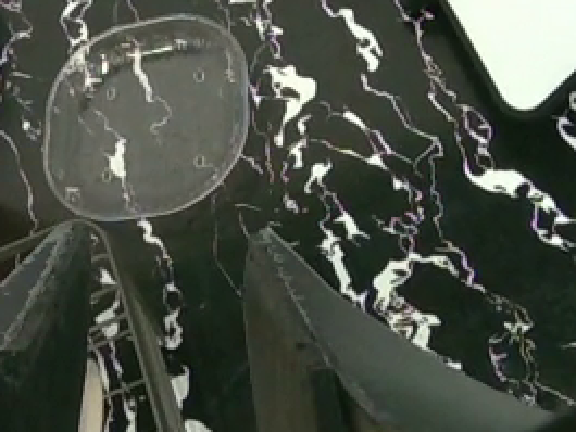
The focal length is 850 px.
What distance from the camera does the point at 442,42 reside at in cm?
53.0

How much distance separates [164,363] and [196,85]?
18.5 centimetres

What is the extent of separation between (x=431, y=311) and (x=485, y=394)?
0.400 metres

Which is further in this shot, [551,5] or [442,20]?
[442,20]

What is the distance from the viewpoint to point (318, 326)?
101 millimetres

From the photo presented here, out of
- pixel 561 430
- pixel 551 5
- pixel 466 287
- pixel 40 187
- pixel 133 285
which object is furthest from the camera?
pixel 40 187

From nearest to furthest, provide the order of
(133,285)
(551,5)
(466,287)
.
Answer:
(551,5), (466,287), (133,285)

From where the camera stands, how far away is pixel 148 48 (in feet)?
1.922

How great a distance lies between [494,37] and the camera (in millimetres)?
478

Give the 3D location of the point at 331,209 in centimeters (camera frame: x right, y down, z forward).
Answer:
(2.4, -0.5, 51.2)

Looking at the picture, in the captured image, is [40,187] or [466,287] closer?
[466,287]

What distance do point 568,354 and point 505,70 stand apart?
15.1 centimetres

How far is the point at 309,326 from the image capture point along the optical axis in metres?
0.101

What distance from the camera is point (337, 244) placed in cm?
50.4

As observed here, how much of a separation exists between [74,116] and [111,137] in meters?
0.037

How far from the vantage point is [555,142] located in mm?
493

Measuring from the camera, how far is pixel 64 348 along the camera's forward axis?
0.121 metres

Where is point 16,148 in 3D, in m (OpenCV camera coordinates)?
(-0.194, -0.048, 0.587)

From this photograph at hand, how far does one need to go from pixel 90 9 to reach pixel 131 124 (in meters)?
0.111

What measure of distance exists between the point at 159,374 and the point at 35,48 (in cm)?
27.2

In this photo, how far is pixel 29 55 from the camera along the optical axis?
2.015 feet

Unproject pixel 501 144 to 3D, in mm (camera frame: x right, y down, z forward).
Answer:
(119, -42, 500)

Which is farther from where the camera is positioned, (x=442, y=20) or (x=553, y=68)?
(x=442, y=20)
